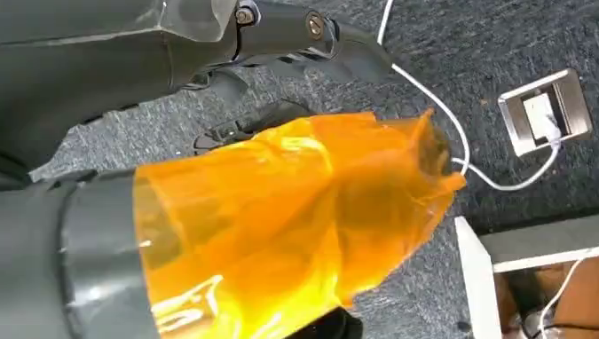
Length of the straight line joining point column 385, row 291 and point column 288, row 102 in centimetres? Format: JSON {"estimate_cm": 38.2}
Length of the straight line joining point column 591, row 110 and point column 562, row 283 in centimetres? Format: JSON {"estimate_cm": 26.4}
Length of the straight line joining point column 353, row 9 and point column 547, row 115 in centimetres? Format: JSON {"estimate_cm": 32.8}
